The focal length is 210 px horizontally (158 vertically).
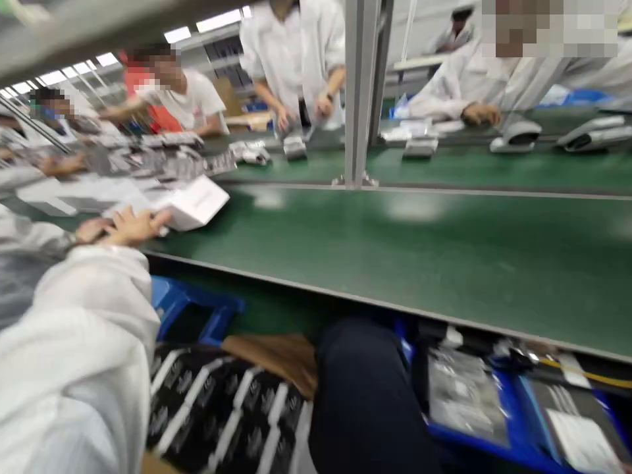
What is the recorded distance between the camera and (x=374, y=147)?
0.728m

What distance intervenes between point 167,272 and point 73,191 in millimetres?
450

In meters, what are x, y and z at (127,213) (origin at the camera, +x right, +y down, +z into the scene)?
(-0.408, -0.069, 0.396)

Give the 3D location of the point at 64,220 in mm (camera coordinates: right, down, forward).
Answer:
(-923, -79, 647)

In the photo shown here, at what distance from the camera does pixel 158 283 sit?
2.046ft

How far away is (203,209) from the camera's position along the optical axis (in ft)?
1.352

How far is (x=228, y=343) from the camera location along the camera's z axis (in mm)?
645

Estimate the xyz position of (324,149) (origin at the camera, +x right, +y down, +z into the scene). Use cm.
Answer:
(4.0, -62.0, 108.6)

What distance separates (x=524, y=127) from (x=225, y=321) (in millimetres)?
1257

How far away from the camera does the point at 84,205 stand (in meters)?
0.600

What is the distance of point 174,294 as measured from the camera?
646 mm

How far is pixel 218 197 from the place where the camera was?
45.5 cm

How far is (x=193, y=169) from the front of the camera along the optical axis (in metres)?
0.597

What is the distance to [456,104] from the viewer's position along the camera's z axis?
2.735 ft

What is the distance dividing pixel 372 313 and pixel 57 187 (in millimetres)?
1102
